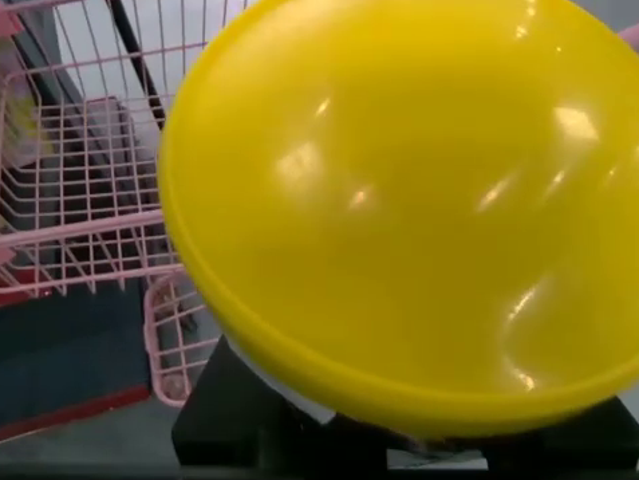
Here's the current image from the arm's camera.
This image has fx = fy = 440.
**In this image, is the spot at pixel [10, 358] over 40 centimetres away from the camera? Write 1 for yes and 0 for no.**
1

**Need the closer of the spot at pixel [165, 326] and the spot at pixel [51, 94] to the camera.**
spot at pixel [51, 94]

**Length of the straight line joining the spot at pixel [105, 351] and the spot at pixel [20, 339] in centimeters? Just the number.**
16.6

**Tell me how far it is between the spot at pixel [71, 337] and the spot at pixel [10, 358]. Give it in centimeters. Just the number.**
11.1

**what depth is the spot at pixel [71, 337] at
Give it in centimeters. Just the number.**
91.3

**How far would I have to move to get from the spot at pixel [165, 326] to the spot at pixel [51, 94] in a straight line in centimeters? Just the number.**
52.9

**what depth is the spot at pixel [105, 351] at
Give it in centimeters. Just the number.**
90.2

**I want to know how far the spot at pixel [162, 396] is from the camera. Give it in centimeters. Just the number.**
85.0

